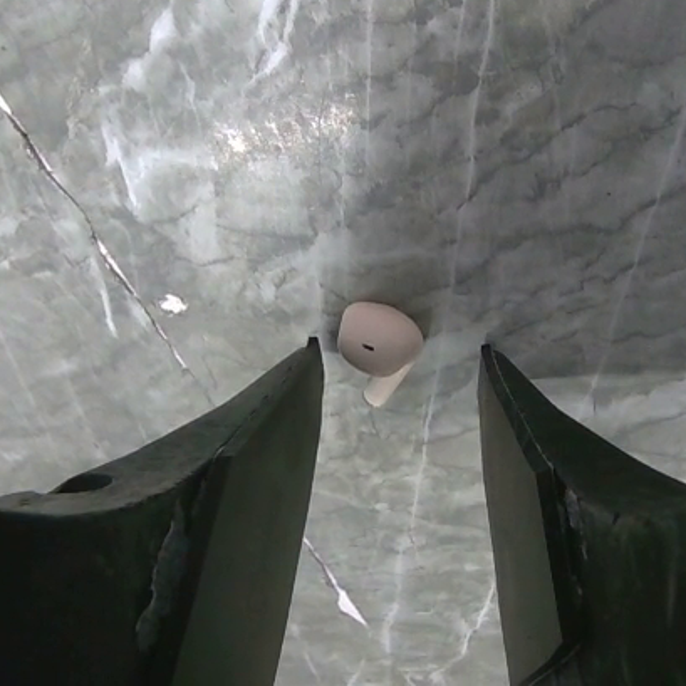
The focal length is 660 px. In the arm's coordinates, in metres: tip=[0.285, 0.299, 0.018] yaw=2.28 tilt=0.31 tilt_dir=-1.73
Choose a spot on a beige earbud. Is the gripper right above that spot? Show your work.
Beige earbud: at (381, 341)
Going straight down, the gripper lands at: (397, 361)
Error right in the image ≈ -0.003 m
Error up in the image ≈ 0.005 m
Image right, in the arm's axes = (cos(yaw), sin(yaw)) = (cos(2.28), sin(2.28)) = (-0.651, 0.759)
Image up, in the arm's axes = (-sin(yaw), cos(yaw)) = (-0.759, -0.651)
Move = error right * image right + error up * image up = -0.003 * (-0.651, 0.759) + 0.005 * (-0.759, -0.651) = (-0.002, -0.006) m
Target = tip + move = (0.285, 0.299) + (-0.002, -0.006) = (0.283, 0.293) m
Distance to move = sqrt((-0.002)^2 + (-0.006)^2) = 0.006 m
Lined up (within 0.02 m)? 0.006 < 0.02, so yes
